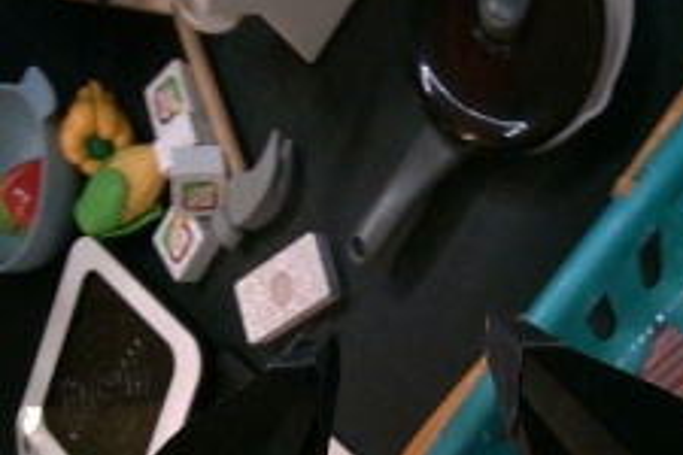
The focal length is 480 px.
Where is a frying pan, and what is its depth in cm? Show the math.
Position in the image: (505, 19)
Edge pixels: (412, 65), (596, 114)
Size in the image = sqrt((596 - 412)^2 + (114 - 65)^2) = 190 px
Physical size: about 10.5 cm
Depth = focal length * physical size / size in the image = 480 * 10.5 / 190 = 26.5 cm
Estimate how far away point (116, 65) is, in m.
0.429
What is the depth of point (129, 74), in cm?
42.2
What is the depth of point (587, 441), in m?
0.087
